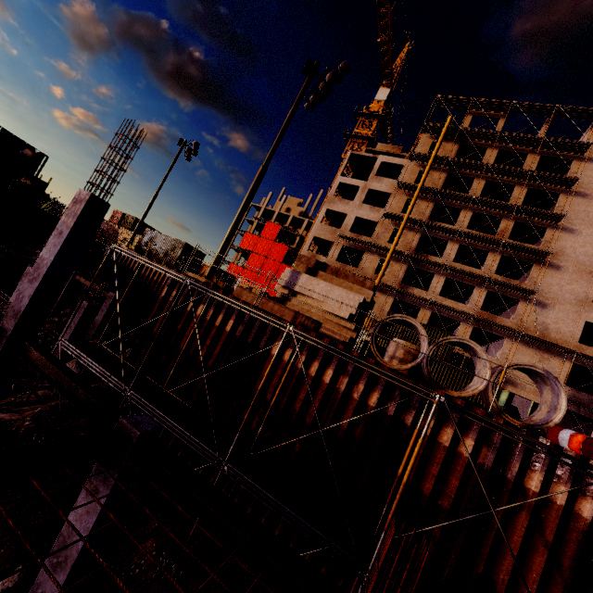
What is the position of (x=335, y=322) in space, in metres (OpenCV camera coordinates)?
(1.75, 1.17, 13.16)

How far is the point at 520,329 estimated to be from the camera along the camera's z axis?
28109 millimetres

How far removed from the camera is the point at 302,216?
236 ft

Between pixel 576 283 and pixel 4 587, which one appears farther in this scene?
pixel 576 283

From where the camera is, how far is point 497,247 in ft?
99.7

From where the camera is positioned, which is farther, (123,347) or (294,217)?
(294,217)

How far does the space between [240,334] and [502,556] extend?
900cm

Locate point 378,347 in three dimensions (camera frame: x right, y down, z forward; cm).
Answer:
(403, 253, 1457)

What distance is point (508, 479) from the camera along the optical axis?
7.17 metres

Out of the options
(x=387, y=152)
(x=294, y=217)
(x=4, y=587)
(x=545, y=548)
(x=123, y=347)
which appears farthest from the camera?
(x=294, y=217)

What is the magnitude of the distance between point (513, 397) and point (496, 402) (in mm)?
32761

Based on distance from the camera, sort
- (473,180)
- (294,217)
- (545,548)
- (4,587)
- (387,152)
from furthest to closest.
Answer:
(294,217) → (387,152) → (473,180) → (545,548) → (4,587)

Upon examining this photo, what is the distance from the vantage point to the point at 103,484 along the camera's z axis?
18.2 ft

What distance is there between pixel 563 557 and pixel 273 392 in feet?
25.6

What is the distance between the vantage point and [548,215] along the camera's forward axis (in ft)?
94.7

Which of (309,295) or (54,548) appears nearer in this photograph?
(54,548)

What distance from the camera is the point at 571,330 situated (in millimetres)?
26859

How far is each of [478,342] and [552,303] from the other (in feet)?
34.2

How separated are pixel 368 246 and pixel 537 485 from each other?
2810 cm

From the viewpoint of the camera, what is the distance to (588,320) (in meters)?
26.7

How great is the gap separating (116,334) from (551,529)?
81.0ft

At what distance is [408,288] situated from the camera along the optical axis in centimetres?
3231

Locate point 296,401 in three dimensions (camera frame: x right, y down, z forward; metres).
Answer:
(0.01, 3.30, 9.30)
